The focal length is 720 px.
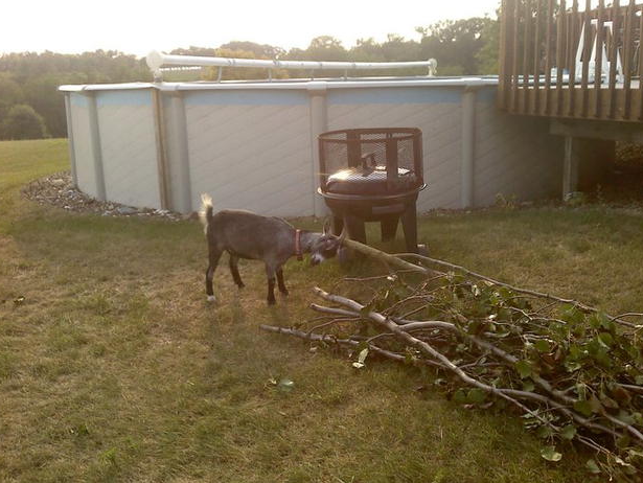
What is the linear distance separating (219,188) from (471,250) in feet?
13.8

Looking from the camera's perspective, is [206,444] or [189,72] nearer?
[206,444]

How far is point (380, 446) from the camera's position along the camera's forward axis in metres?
3.68

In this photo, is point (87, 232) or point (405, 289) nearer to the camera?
point (405, 289)

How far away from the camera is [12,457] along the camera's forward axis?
381 cm

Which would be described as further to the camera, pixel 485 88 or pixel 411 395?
pixel 485 88

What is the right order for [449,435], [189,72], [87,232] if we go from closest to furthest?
[449,435] < [87,232] < [189,72]

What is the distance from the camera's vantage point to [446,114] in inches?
359

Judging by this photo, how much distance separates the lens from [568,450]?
3455mm

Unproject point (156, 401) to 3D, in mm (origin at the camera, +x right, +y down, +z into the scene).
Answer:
(-997, 969, 4319)

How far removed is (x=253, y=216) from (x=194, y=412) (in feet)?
7.11

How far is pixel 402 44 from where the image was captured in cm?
3596

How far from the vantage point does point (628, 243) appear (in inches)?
253

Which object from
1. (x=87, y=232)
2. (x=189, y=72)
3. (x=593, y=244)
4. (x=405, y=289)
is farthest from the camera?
(x=189, y=72)

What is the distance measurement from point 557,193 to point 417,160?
4.23 metres

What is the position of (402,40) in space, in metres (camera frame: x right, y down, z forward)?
(4.13, -10.33, 36.75)

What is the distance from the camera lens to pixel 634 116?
7345 millimetres

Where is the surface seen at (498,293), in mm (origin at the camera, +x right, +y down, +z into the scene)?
(1054, 309, 4256)

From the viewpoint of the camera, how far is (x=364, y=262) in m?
6.45

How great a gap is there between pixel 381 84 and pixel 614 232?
3.39 metres

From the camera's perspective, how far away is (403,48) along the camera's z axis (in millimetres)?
35119

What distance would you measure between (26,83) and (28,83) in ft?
2.25

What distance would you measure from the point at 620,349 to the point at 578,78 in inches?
325
